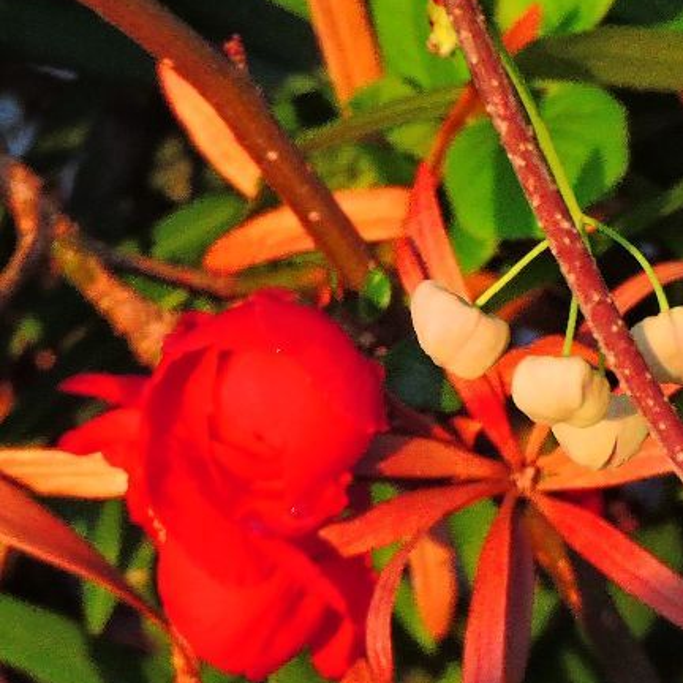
1. How much extra depth does the pointed red leaf tip seen at [452, 279] have over the cluster of white flowers seen at [569, 375] (inches)?
1.5 inches
2. What is the distance between the cluster of white flowers seen at [569, 375] and the red narrow leaf seen at [658, 460], measured point to point (inches)?
1.6 inches
3. I need the actual distance from the pointed red leaf tip seen at [452, 279] to the red flower bud seen at [249, 478], not the on-screen one. Give it in inches.
1.0 inches
4. How long would a straight line from the point at [437, 611] to the green leaf seen at [644, 60] be (inches)?
2.5 inches
5. What's the camera's distance to the point at [569, 62] (inches)?
7.5 inches
6. Camera-to-green leaf seen at [644, 60] range (inches)?
7.7 inches
7. At what distance from the camera does the red flower bud seen at [249, 478] appear (inches)?
7.2 inches
8. What's the depth of the red narrow leaf seen at [658, 460] in this frame (inches)?
7.6 inches
